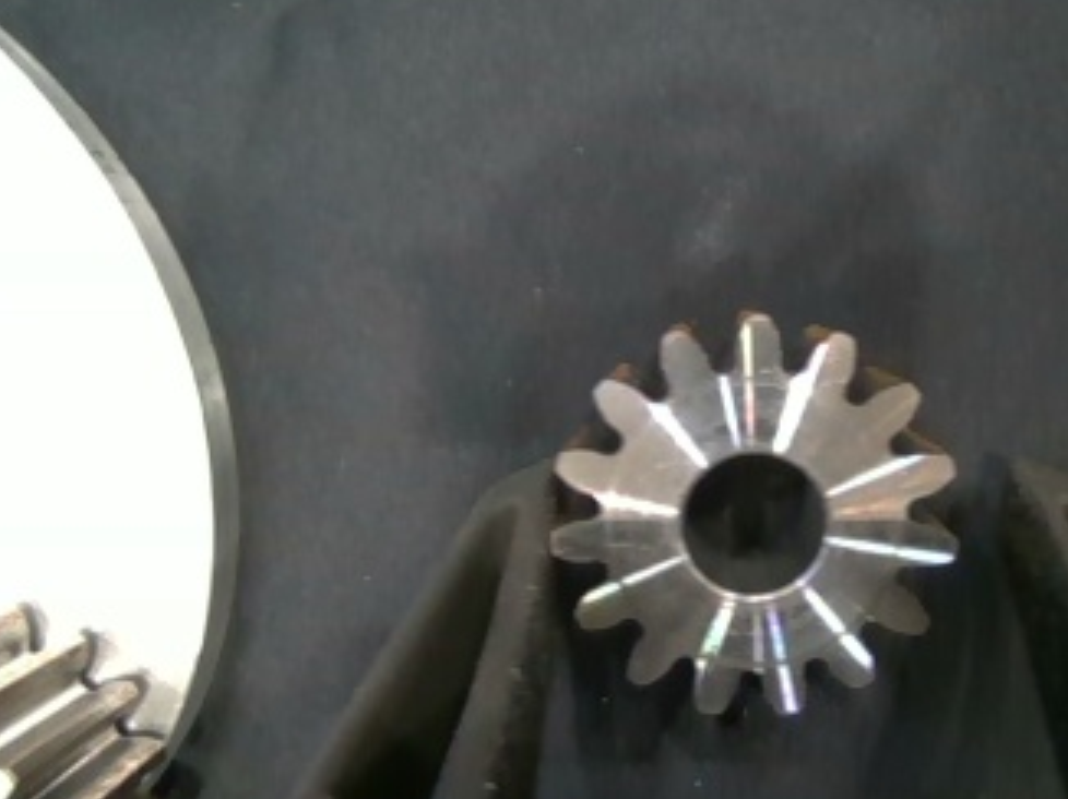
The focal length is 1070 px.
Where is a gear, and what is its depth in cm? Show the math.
Pixel: (751, 535)
Opposite edges: (755, 315), (755, 672)
Size in pixels = 672 − 315 = 357 px
Actual size ≈ 3.7 cm
Distance = focal length × actual size / size in pixels = 1070 × 3.7 / 357 = 11.1 cm
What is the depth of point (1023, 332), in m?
0.127
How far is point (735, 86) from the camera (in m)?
0.122
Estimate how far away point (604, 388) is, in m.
0.107
